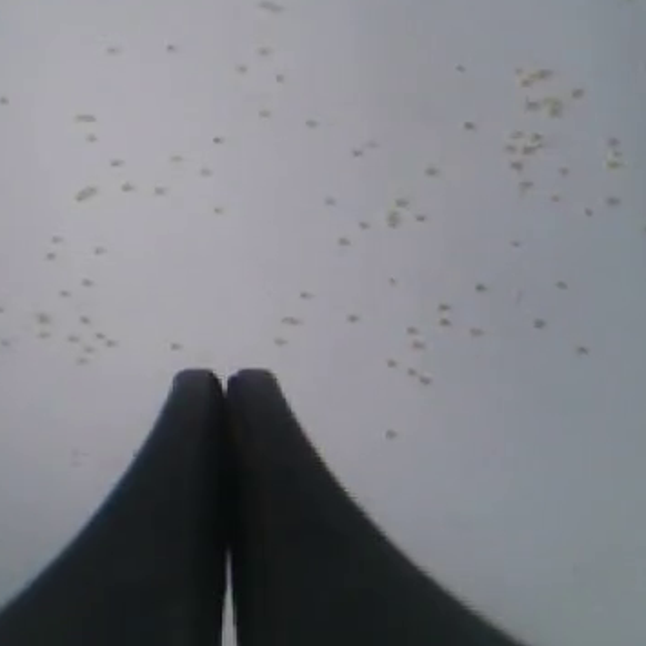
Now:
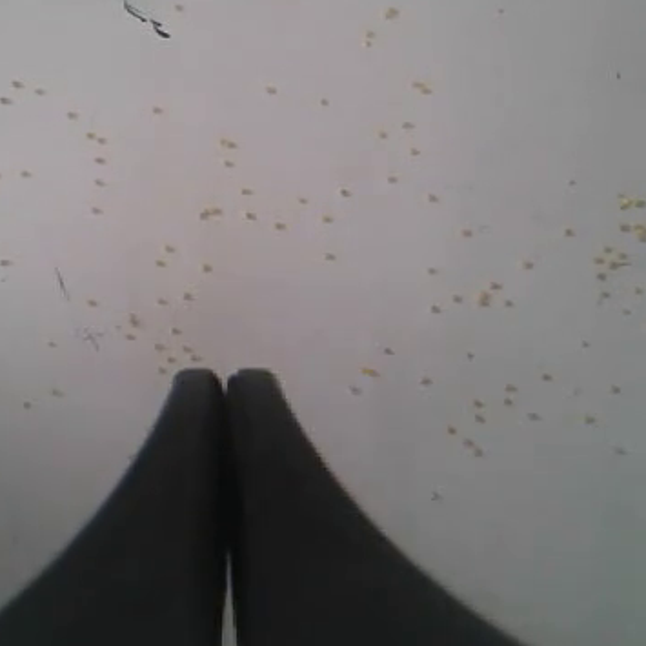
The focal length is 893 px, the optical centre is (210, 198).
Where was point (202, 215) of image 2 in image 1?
[78, 197]
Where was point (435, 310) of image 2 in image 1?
[343, 242]
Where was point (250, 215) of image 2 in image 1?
[126, 187]
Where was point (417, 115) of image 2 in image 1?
[273, 36]
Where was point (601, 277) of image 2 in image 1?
[517, 166]
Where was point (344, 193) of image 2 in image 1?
[217, 140]
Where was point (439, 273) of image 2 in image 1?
[337, 203]
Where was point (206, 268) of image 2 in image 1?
[97, 251]
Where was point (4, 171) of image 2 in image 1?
out of view
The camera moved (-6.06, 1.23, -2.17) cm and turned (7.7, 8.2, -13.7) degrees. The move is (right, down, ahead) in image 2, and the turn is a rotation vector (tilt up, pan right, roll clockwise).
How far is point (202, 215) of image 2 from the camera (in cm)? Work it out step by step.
Match in image 1: (78, 197)
Lens distortion: small
With the camera's turn undone = (78, 197) rotated by (-7.7, -8.2, 13.7) degrees = (-67, 270)
Shift in x = -67 - 202 = -269 px
Pixels from centre = -67 - 210 = -277 px
Depth = (focal length * move right - pixels from centre * move ahead) / shift = (893 * (-6.06) - (-277) * (-2.17)) / (-269) = (-5411.58 - 601.09) / (-269) = -6012.67 / (-269) = 22.4 cm
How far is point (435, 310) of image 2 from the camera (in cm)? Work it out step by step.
Match in image 1: (343, 242)
Lens distortion: small
With the camera's turn undone = (343, 242) rotated by (-7.7, -8.2, 13.7) degrees = (188, 377)
Shift in x = 188 - 435 = -247 px
Pixels from centre = 188 - 210 = -22 px
Depth = (focal length * move right - pixels from centre * move ahead) / shift = (893 * (-6.06) - (-22) * (-2.17)) / (-247) = (-5411.58 - 47.74) / (-247) = -5459.32 / (-247) = 22.1 cm
